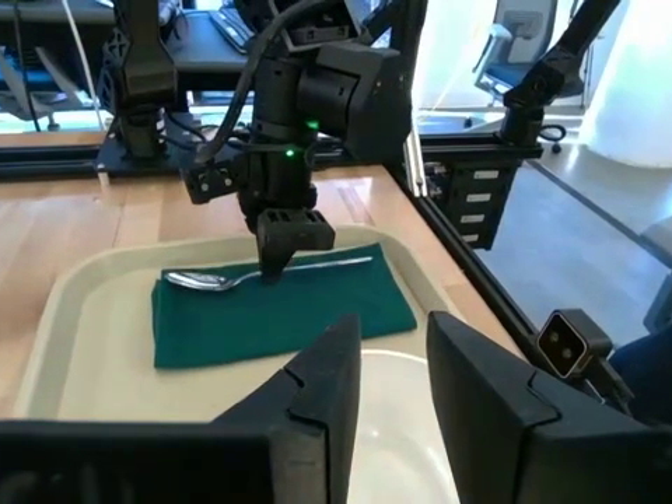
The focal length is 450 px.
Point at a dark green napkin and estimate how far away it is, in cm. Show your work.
Location: (256, 321)
Opposite edges: (154, 328), (398, 287)
Size in the image = sqrt((398 - 154)**2 + (328 - 287)**2) = 247 px
Real size ~ 23.2 cm
Depth = focal length * real size / size in the image = 450 * 23.2 / 247 = 42.3 cm
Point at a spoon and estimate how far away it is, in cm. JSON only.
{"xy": [198, 280], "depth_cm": 43.3}
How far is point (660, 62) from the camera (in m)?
2.432
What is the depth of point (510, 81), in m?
2.625
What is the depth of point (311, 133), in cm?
37.1
